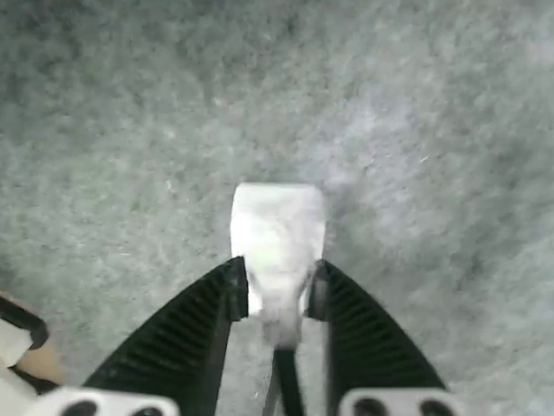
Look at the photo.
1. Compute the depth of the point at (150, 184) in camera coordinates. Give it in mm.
151 millimetres
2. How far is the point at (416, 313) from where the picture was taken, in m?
0.166 metres
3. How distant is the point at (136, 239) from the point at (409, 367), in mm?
121 millimetres
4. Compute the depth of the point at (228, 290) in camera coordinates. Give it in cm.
11.3 centimetres
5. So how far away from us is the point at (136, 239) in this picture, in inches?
6.5 inches
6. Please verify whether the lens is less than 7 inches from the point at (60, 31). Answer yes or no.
yes
